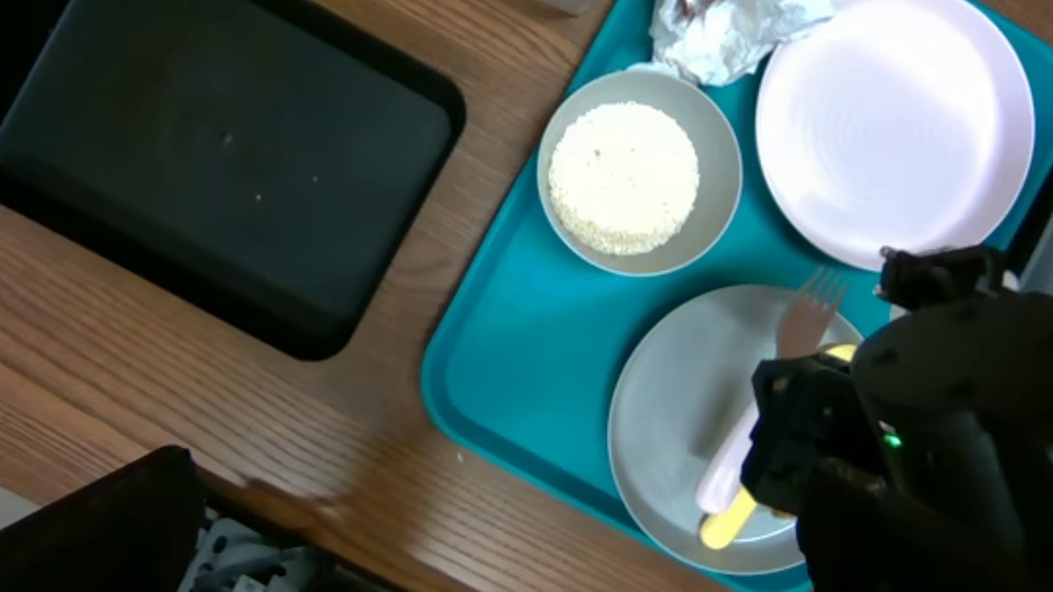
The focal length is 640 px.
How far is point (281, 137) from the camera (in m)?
0.400
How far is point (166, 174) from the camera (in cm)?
39.7
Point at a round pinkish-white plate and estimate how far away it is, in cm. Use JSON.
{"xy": [896, 121], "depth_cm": 41.7}
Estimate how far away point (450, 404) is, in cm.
40.6
